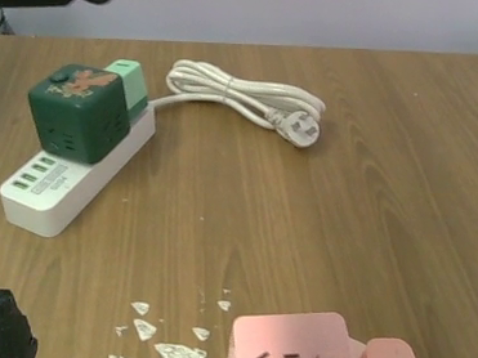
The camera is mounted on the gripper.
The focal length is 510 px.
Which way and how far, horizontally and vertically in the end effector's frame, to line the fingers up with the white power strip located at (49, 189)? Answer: The gripper should go 16.5cm to the left and 12.9cm down.
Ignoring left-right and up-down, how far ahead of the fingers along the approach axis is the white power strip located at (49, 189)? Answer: Roughly 25.7cm ahead of the tips.
